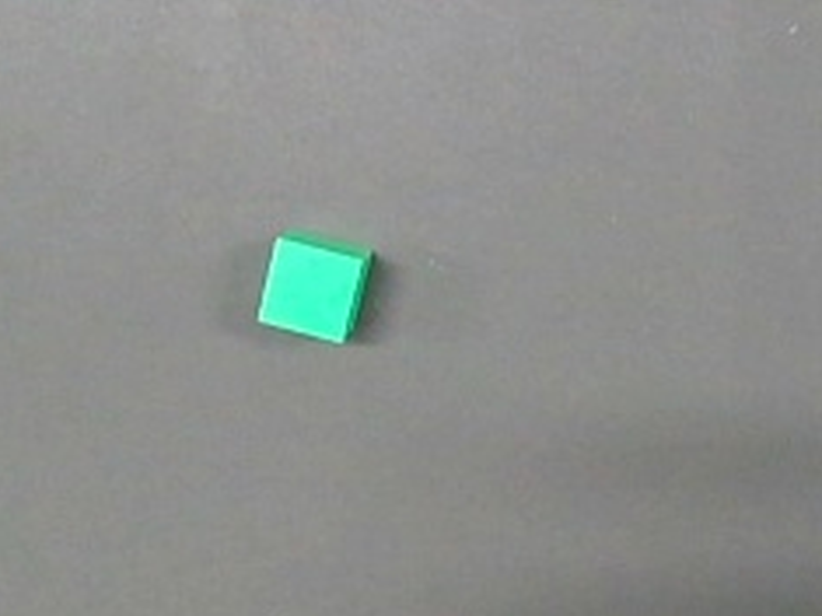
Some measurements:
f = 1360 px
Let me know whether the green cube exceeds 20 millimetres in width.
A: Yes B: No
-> A: Yes
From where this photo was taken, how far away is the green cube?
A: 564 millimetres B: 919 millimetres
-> A: 564 millimetres
